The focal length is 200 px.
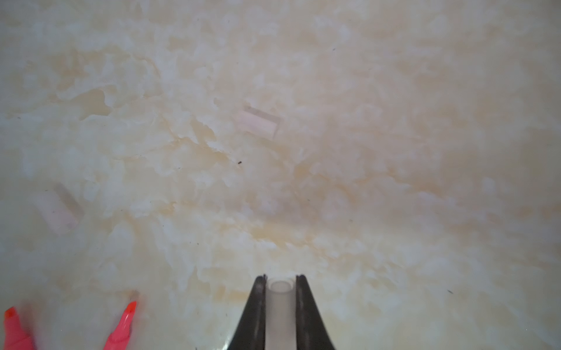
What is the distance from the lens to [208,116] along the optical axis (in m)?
0.188

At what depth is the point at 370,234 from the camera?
17.2 cm

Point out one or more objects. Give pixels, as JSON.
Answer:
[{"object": "clear pen cap", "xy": [280, 303]}]

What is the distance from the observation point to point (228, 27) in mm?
201

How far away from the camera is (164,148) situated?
184 mm

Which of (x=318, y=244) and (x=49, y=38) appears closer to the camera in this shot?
(x=318, y=244)

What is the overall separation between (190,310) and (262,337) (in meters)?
0.130

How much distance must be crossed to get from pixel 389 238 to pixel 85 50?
341mm

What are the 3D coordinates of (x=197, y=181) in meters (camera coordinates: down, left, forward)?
(0.005, 0.075, 0.180)

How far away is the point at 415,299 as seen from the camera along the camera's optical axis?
16.5 cm

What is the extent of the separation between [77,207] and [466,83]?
381mm

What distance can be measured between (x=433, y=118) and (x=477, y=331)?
0.573 ft

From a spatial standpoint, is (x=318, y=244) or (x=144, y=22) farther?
(x=144, y=22)

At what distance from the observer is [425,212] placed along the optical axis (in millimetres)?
174

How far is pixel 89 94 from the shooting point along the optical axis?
0.192 m

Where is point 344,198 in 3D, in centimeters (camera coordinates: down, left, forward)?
(1.9, -5.9, 17.7)

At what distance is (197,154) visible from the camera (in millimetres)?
183

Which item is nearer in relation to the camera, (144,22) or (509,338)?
(509,338)
